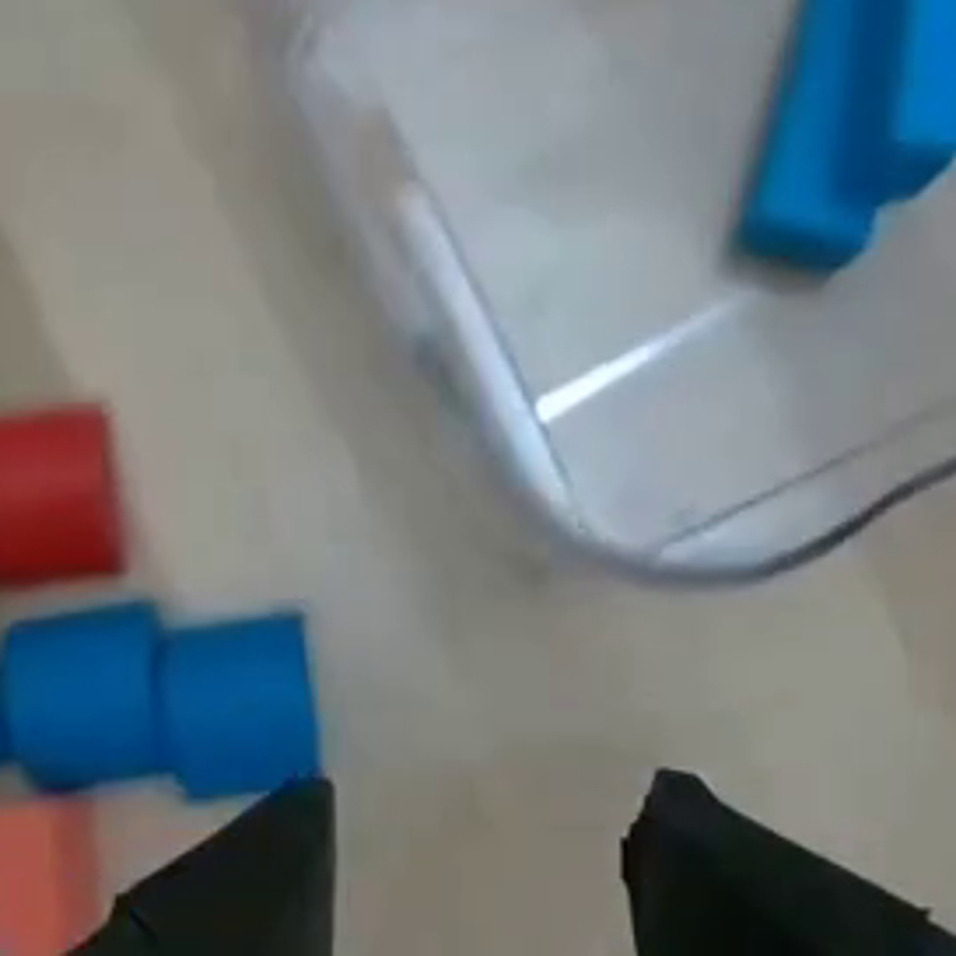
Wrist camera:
what is distance of the small blue block seen at [82, 653] to the camera
Options: 0.227 m | 0.113 m | 0.056 m | 0.459 m
0.227 m
Measure the width of the small blue block seen at [82, 653] from the image.
Options: 0.007 m | 0.015 m | 0.031 m
0.031 m
